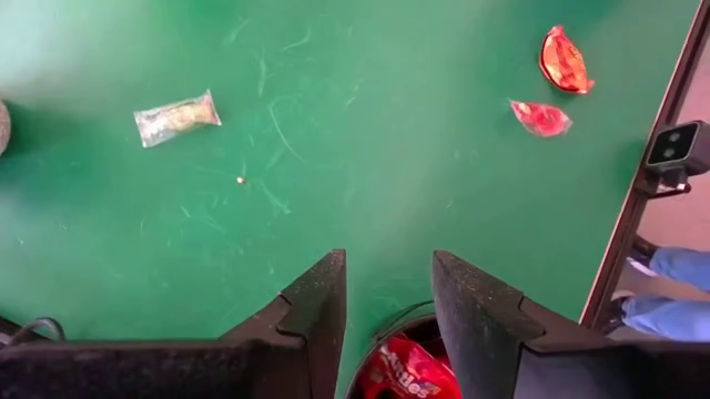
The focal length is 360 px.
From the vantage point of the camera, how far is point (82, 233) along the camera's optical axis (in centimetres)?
33.8

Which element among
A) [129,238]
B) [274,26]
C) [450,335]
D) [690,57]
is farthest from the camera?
[690,57]

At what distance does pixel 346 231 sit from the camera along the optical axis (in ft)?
1.161

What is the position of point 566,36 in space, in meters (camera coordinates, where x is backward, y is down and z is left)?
(-0.390, -0.183, -0.228)

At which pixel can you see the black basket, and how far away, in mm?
(405, 371), 289 mm

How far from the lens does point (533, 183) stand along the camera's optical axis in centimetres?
37.1

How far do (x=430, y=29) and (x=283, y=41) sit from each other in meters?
0.156

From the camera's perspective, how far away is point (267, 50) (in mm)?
368

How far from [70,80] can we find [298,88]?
22.5 centimetres

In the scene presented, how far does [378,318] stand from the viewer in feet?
1.139

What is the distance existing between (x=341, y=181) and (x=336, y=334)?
280 millimetres

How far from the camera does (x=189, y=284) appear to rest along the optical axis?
13.35 inches

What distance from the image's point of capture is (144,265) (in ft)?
1.110

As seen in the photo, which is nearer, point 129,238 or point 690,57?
point 129,238

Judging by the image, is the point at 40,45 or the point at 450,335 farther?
the point at 40,45

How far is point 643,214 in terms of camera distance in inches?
14.77

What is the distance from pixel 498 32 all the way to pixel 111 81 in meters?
0.404

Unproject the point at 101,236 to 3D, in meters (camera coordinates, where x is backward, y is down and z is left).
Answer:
(-0.338, 0.032, 0.244)
